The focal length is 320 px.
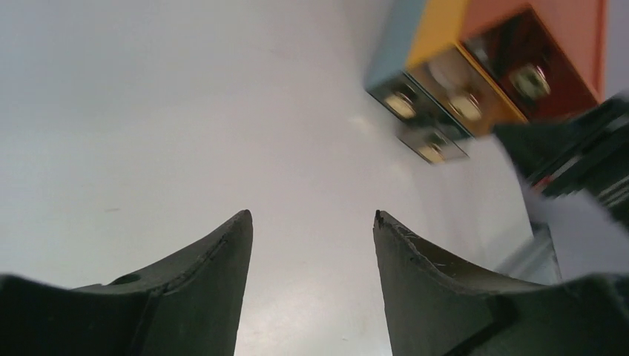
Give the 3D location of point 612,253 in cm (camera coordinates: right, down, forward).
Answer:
(59.5, 14.9, 63.4)

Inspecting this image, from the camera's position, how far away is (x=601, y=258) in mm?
650

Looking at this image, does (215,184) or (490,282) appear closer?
(490,282)

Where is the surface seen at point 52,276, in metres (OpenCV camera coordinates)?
(-0.208, 0.077, 0.249)

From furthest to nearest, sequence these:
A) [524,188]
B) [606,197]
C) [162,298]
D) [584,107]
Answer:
[524,188] > [584,107] > [606,197] > [162,298]

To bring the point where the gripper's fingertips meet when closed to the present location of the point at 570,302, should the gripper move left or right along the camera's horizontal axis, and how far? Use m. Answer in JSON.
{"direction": "right", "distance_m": 0.032}

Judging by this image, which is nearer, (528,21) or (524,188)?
(528,21)

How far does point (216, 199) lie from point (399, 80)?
0.252 m

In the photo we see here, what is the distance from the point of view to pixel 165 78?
0.313 m

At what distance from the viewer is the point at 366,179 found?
1.440 feet

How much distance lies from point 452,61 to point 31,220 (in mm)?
404

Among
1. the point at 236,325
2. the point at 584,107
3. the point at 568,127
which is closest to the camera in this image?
the point at 236,325

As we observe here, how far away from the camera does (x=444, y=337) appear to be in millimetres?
67

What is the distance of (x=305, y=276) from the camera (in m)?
0.371

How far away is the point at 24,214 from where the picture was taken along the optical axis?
245 millimetres

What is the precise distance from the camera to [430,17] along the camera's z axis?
1.296 feet

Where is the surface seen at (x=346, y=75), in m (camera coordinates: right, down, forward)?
(0.041, -0.144, 0.442)

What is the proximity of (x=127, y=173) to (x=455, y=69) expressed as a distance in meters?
0.339

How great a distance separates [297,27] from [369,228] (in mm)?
279

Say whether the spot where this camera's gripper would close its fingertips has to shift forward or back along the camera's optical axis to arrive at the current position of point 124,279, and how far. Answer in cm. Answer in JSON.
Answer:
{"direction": "back", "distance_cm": 7.3}

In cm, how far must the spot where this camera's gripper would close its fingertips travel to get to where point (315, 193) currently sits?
24.3

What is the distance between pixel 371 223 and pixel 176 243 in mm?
247

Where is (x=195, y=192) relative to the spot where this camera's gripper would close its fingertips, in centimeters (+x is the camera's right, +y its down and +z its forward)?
(-11.8, -0.5, 16.6)

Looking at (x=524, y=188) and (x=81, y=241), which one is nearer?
(x=81, y=241)

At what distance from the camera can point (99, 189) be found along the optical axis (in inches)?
10.73

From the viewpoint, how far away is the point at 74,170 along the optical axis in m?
0.265

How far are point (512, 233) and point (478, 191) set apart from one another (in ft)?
0.446
